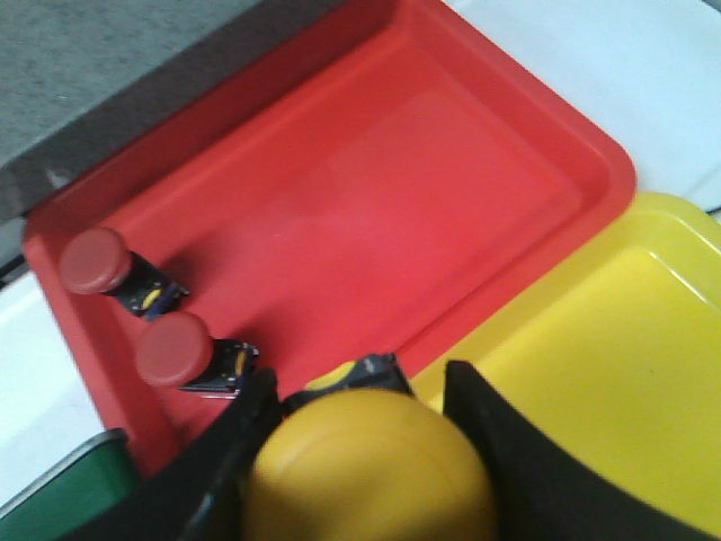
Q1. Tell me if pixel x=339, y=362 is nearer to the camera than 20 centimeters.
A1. No.

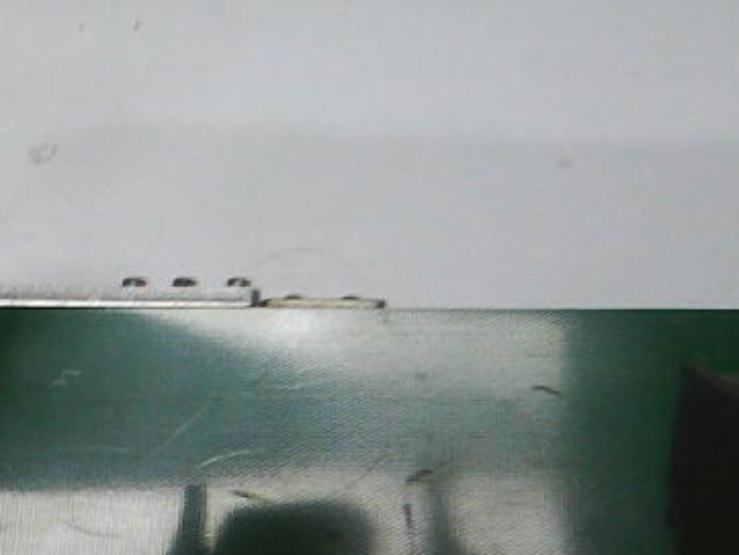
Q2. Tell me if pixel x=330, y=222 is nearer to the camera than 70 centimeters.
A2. Yes.

